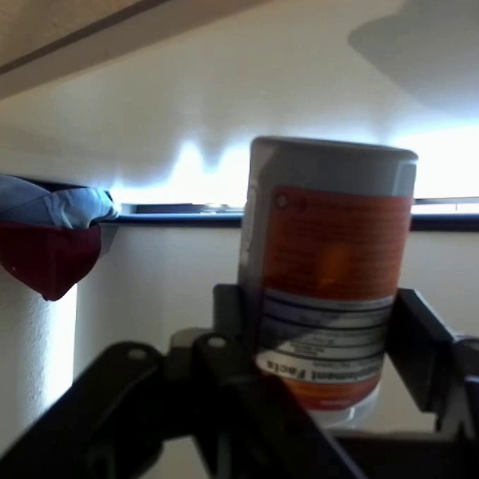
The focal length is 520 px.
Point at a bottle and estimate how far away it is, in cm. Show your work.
Pixel: (336, 240)
Opposite edges: (238, 272), (397, 291)
Apparent size = sqrt((397 - 238)^2 + (291 - 272)^2) = 160 px
Real size ≈ 4.7 cm
Depth = focal length * real size / apparent size = 520 * 4.7 / 160 = 15.3 cm
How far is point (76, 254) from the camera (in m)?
0.764
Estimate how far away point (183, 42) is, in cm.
20.8
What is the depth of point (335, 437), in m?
0.095
